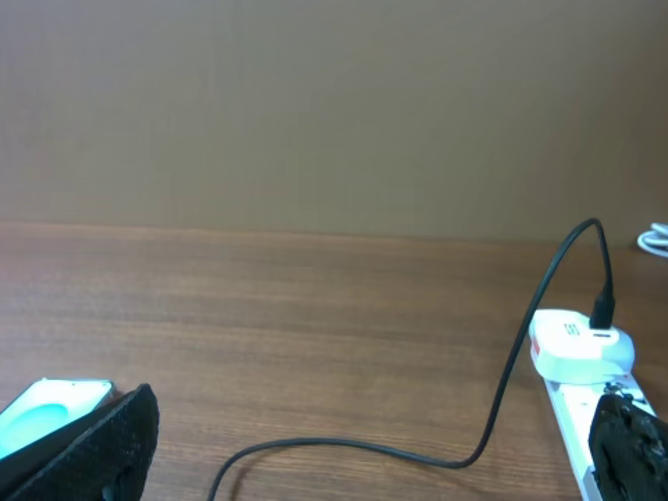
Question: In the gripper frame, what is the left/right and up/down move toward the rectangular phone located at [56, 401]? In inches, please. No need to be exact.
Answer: left 10 in; down 7 in

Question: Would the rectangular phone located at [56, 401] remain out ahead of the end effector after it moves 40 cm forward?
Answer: no

